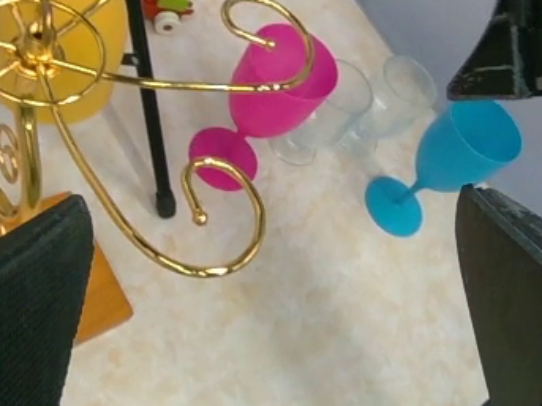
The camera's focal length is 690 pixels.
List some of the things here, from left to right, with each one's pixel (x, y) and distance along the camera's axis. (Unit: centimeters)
- pink plastic goblet: [261, 116], 59.1 cm
- clear wine glass: [351, 98], 69.2 cm
- clear wine glass: [403, 90], 72.4 cm
- blue plastic goblet: [470, 141], 68.2 cm

